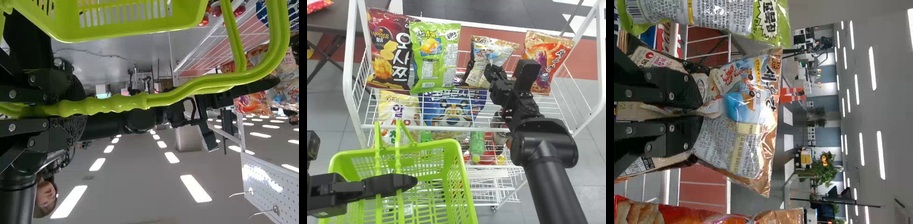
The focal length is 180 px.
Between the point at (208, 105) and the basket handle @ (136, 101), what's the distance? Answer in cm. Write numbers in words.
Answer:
twenty-nine centimetres
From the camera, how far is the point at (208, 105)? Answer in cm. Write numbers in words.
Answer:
forty-one centimetres
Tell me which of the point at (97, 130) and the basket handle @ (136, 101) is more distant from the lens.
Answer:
the point at (97, 130)
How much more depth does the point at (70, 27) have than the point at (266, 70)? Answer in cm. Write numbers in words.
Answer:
fifteen centimetres
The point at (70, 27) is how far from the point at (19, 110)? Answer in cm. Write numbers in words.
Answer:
twenty centimetres
